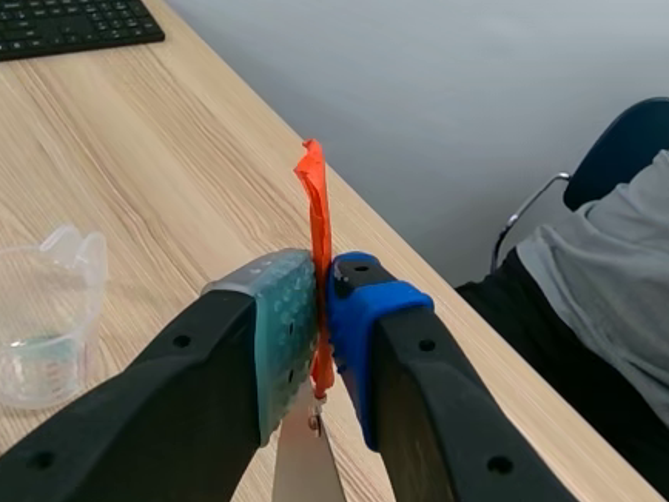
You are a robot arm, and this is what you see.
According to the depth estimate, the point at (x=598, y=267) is 0.74 m from the camera.
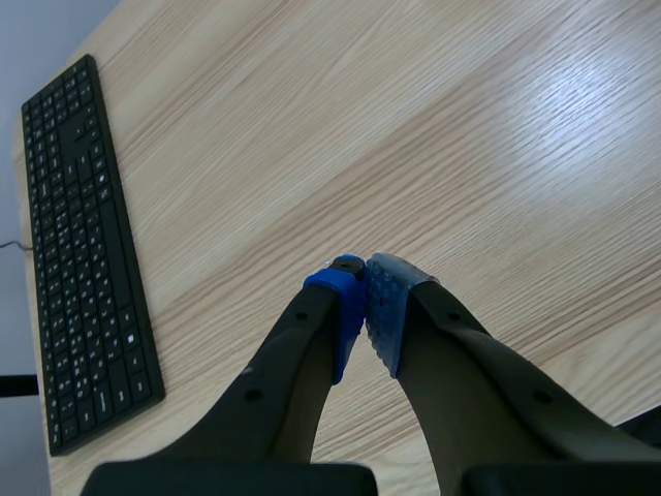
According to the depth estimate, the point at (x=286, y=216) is 0.29 m from the camera.
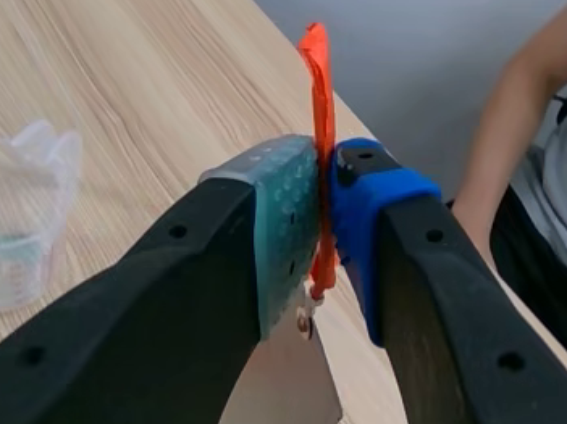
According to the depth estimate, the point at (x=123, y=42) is 0.65 m from the camera.
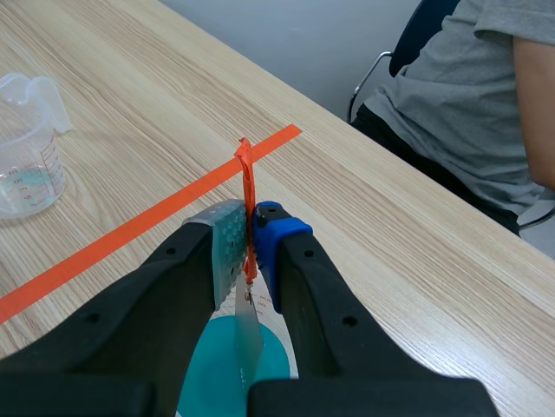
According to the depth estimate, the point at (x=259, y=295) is 0.29 m from the camera.
